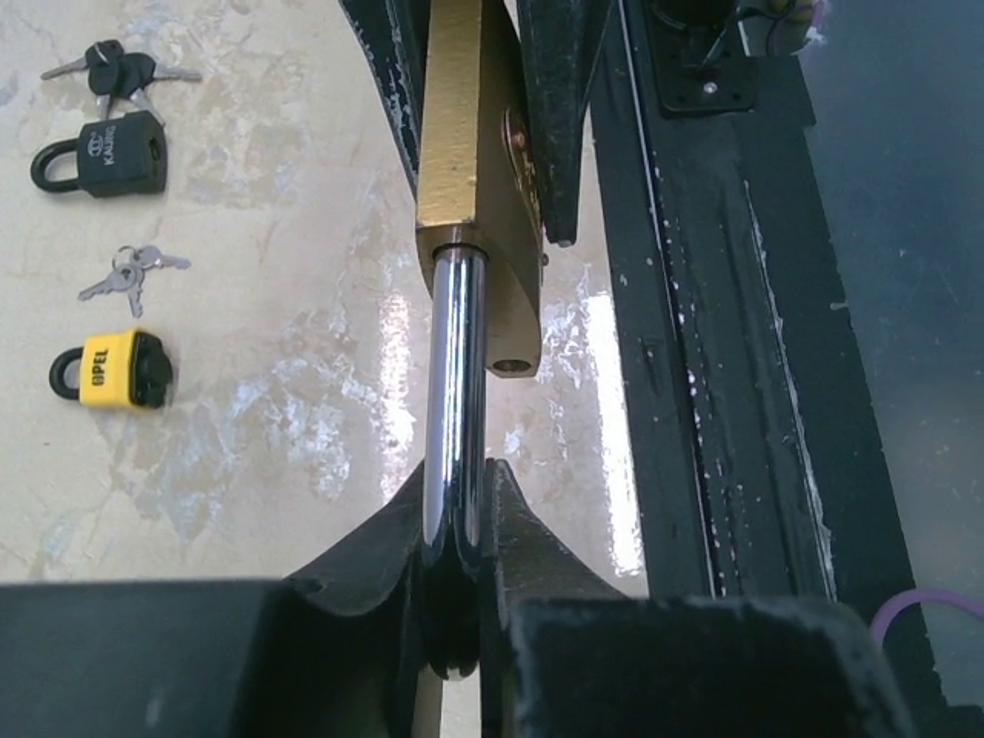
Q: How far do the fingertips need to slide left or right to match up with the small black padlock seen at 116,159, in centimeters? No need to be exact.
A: Should be 25 centimeters to the left.
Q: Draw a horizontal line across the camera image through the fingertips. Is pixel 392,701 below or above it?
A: In the camera image, pixel 392,701 is below the fingertips.
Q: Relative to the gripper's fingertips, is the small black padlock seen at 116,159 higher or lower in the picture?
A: The small black padlock seen at 116,159 is higher in the picture.
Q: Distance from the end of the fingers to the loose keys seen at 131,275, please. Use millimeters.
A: It's 359 millimeters.
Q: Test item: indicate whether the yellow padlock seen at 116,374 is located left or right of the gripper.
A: Left, no doubt.
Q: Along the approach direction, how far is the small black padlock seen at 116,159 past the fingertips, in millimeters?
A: 295 millimeters from the fingertips.
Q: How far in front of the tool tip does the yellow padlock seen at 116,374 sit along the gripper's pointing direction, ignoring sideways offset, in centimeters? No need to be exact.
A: Something like 15 centimeters.
